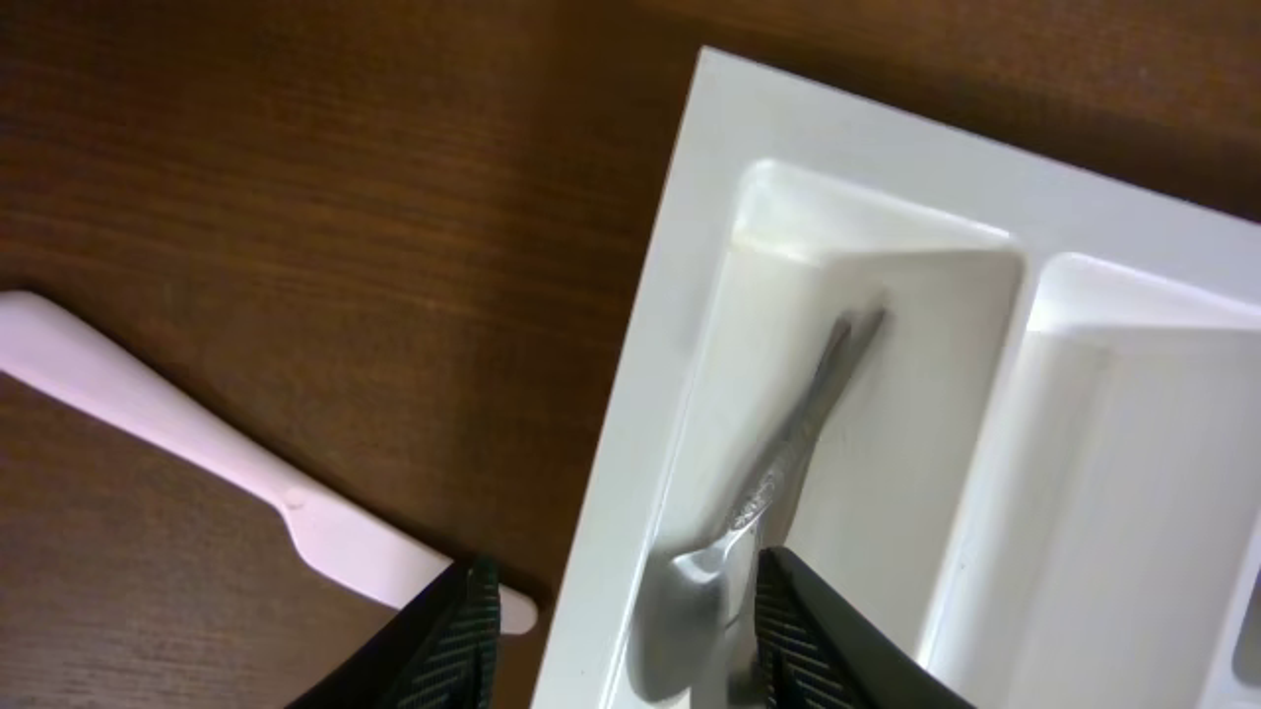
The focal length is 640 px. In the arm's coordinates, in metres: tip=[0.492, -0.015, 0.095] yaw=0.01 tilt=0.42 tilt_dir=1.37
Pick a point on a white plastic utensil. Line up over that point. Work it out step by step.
White plastic utensil: pixel (60, 355)
Where the gripper would land: (607, 492)
Error right in the image: about -0.150 m
Error up in the image: about 0.029 m
Image right, in the arm's axes = (cos(yaw), sin(yaw)) = (cos(0.01), sin(0.01)) = (1.000, 0.010)
Image up, in the arm's axes = (-sin(yaw), cos(yaw)) = (-0.010, 1.000)
Move = error right * image right + error up * image up = -0.150 * (1.000, 0.010) + 0.029 * (-0.010, 1.000) = (-0.150, 0.028) m
Goal = tip + move = (0.492, -0.015) + (-0.150, 0.028) = (0.342, 0.013) m
Length of the move = sqrt((-0.150)^2 + 0.028^2) = 0.153 m
Lined up to begin with (within 0.02 m)? 0.153 >= 0.02, so no
